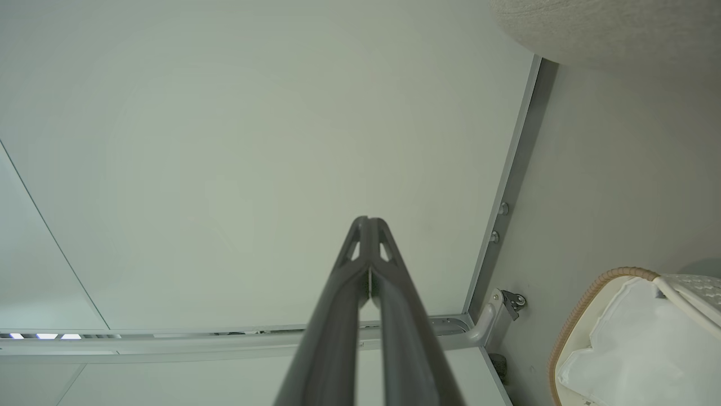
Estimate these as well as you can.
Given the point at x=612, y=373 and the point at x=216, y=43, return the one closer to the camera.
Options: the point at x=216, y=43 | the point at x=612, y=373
the point at x=612, y=373
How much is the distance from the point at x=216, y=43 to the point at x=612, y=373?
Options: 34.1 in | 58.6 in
34.1 in
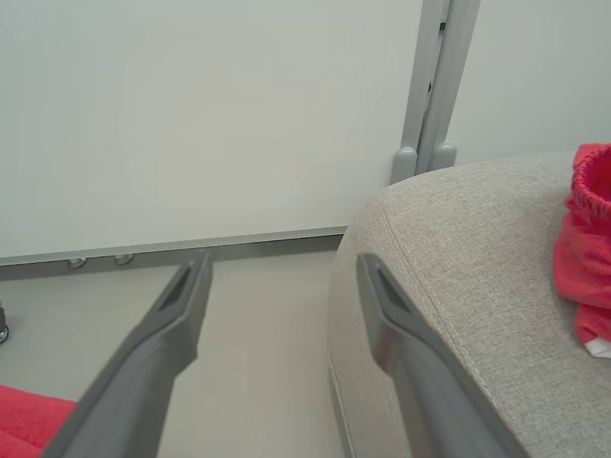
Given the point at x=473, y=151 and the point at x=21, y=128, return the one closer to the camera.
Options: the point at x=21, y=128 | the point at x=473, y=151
the point at x=21, y=128
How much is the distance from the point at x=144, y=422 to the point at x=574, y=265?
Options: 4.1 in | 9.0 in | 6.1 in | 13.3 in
9.0 in
